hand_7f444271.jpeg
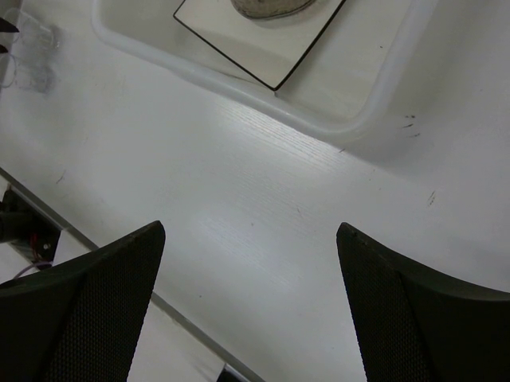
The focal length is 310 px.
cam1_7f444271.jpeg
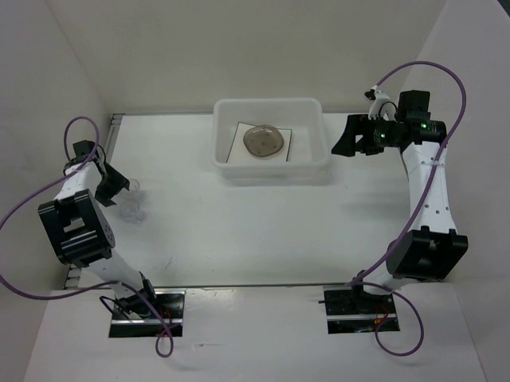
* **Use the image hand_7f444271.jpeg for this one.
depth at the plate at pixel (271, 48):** 0.417 m
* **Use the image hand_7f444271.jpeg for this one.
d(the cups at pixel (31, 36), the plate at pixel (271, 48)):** 0.530 m
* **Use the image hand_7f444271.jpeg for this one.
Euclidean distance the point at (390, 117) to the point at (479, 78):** 0.097 m
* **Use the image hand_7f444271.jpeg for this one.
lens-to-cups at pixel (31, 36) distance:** 0.622 m
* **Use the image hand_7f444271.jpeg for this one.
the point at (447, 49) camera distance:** 0.347 m
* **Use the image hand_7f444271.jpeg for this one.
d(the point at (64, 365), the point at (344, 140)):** 0.250 m
